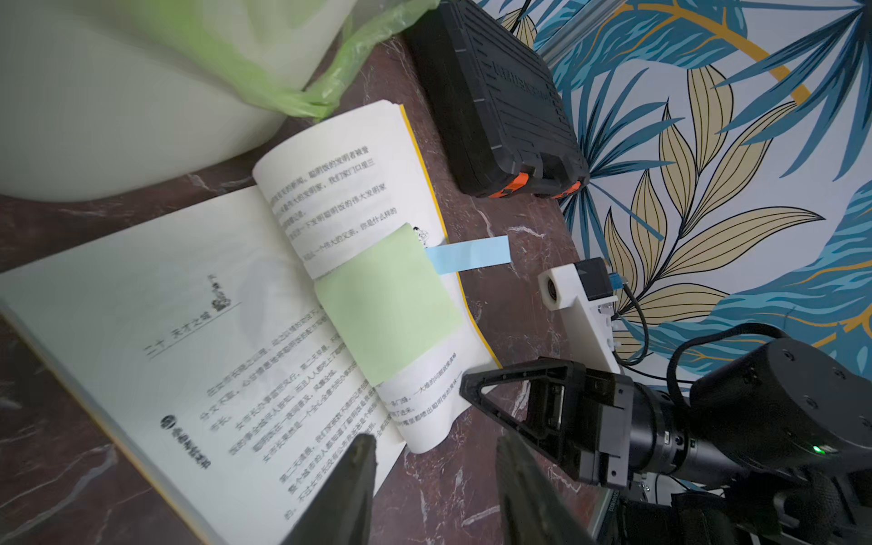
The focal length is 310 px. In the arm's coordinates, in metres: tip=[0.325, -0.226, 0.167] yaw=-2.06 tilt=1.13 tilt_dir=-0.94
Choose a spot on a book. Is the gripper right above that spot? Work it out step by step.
Book: at (174, 319)
Going straight down, the gripper lands at: (281, 442)
Gap right in the image ≈ -0.069 m
Gap up in the image ≈ 0.056 m
Image right, in the arm's axes = (cos(yaw), sin(yaw)) = (cos(-2.06), sin(-2.06)) = (-0.470, -0.883)
Image up, in the arm's axes = (-sin(yaw), cos(yaw)) = (0.883, -0.470)
Move = gap right * image right + gap up * image up = -0.069 * (-0.470, -0.883) + 0.056 * (0.883, -0.470) = (0.082, 0.035) m
Goal = tip + move = (0.325, -0.226) + (0.082, 0.035) = (0.407, -0.191) m
Length of the move = sqrt(0.082^2 + 0.035^2) = 0.089 m
Lined up (within 0.02 m)? 0.089 >= 0.02, so no
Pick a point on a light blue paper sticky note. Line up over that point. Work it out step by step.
Light blue paper sticky note: at (483, 252)
Going straight down, the gripper lands at: (281, 442)
Gap right in the image ≈ 0.075 m
Gap up in the image ≈ 0.109 m
Image right, in the arm's axes = (cos(yaw), sin(yaw)) = (cos(-2.06), sin(-2.06)) = (-0.470, -0.883)
Image up, in the arm's axes = (-sin(yaw), cos(yaw)) = (0.883, -0.470)
Move = gap right * image right + gap up * image up = 0.075 * (-0.470, -0.883) + 0.109 * (0.883, -0.470) = (0.061, -0.117) m
Goal = tip + move = (0.325, -0.226) + (0.061, -0.117) = (0.386, -0.343) m
Length of the move = sqrt(0.061^2 + (-0.117)^2) = 0.132 m
Already lined up (within 0.02 m)? 0.132 >= 0.02, so no
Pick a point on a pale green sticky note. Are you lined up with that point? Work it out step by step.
Pale green sticky note: at (383, 296)
Going straight down, the gripper lands at: (281, 442)
Gap right in the image ≈ 0.026 m
Gap up in the image ≈ 0.079 m
Image right, in the arm's axes = (cos(yaw), sin(yaw)) = (cos(-2.06), sin(-2.06)) = (-0.470, -0.883)
Image up, in the arm's axes = (-sin(yaw), cos(yaw)) = (0.883, -0.470)
Move = gap right * image right + gap up * image up = 0.026 * (-0.470, -0.883) + 0.079 * (0.883, -0.470) = (0.058, -0.060) m
Goal = tip + move = (0.325, -0.226) + (0.058, -0.060) = (0.383, -0.286) m
Length of the move = sqrt(0.058^2 + (-0.060)^2) = 0.083 m
Lined up (within 0.02 m)? 0.083 >= 0.02, so no
